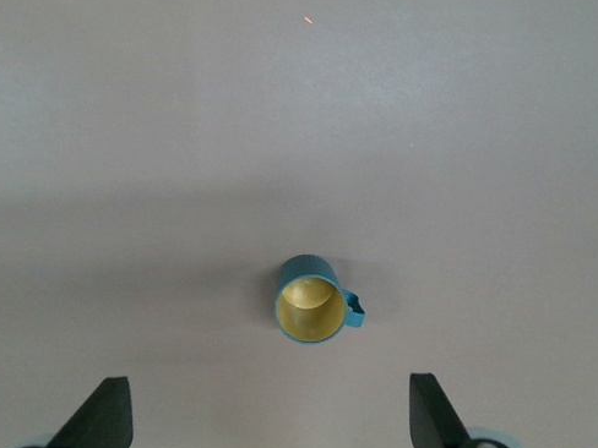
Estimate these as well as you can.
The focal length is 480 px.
lateral move to align with the small handle near (354, 311):
Right: 8 centimetres
gripper advance to level with the small handle near (354, 311):
38 centimetres
